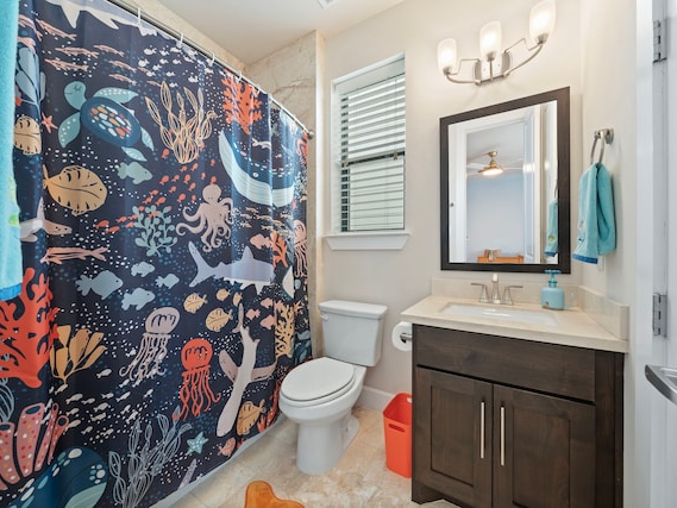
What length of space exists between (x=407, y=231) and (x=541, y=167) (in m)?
0.74

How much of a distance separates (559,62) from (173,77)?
1753 mm

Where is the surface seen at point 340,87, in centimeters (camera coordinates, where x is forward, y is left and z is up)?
(195, -3, 122)

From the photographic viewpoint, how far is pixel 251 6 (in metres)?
1.73

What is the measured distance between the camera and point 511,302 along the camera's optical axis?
1305 mm

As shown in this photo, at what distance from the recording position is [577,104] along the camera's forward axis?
1199mm

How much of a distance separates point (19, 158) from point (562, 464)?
1889 millimetres

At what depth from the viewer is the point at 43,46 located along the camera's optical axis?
0.84m

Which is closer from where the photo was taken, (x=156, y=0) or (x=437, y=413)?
(x=437, y=413)

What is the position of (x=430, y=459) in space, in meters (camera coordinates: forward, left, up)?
(1.08, -0.38, -0.85)

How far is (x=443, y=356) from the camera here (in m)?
1.04

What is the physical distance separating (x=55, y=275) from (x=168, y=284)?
311mm

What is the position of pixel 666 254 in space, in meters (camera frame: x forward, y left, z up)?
(0.51, -0.67, 0.00)

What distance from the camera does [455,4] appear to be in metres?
1.49

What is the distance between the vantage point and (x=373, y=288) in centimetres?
177

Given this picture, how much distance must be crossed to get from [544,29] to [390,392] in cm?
211

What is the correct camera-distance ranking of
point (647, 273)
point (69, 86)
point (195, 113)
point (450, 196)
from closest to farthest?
point (647, 273), point (69, 86), point (195, 113), point (450, 196)

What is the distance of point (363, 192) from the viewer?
1855 millimetres

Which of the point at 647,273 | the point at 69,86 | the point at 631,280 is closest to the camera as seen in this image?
the point at 647,273

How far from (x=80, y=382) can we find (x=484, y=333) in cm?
139

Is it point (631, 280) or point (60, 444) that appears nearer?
point (631, 280)

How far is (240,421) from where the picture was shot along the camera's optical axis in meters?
1.35

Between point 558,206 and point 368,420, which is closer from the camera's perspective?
point 558,206
